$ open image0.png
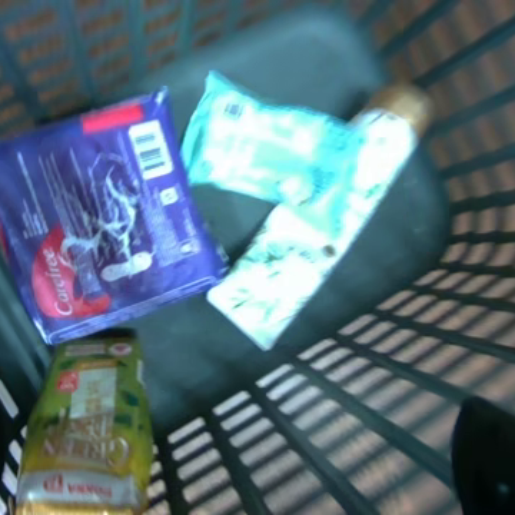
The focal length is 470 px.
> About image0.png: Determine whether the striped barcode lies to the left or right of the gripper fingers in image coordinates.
left
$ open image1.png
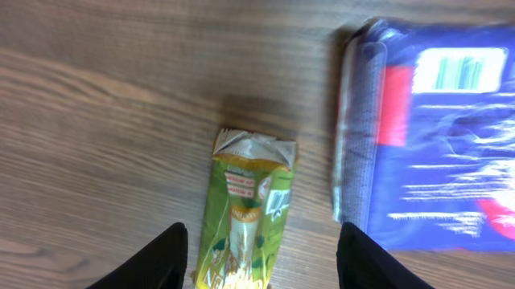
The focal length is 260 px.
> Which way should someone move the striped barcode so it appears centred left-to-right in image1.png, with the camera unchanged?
left
